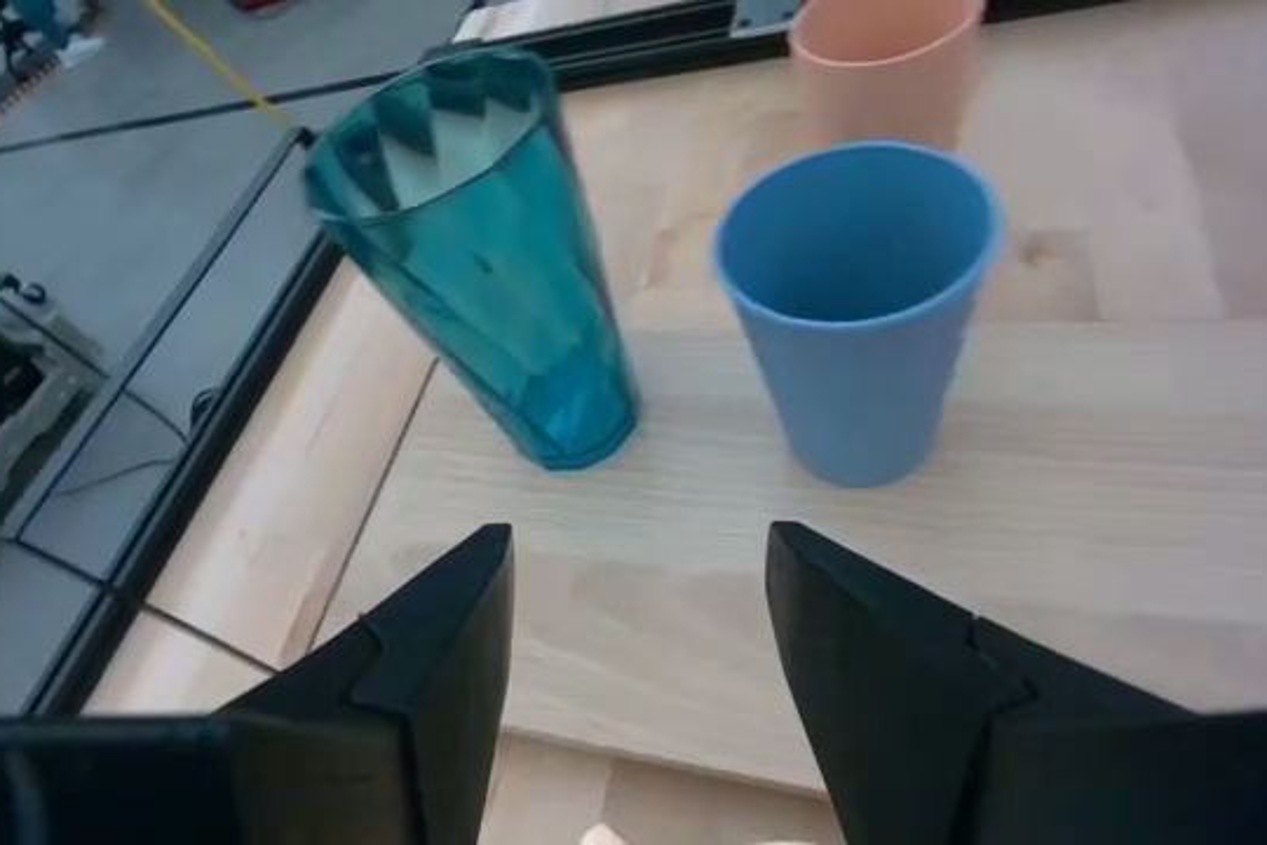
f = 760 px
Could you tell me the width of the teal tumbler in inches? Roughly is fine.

3

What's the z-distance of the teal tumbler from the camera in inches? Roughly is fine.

11

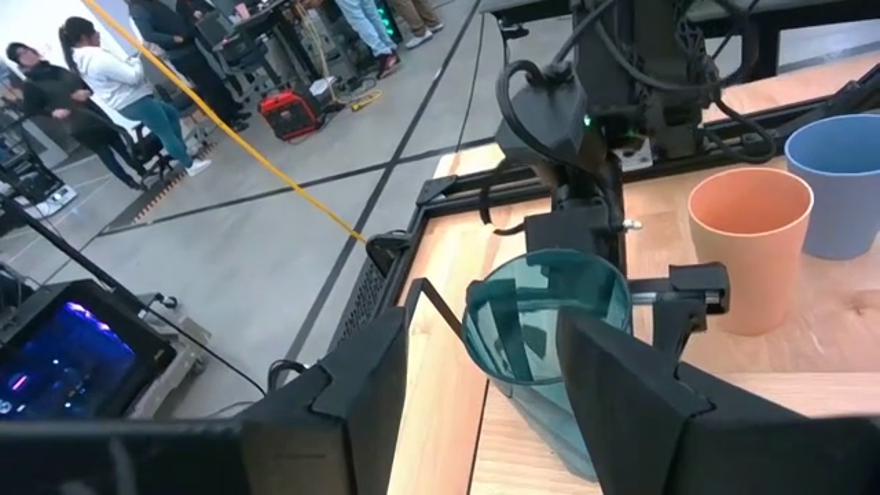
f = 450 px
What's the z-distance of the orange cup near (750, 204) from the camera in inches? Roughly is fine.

14

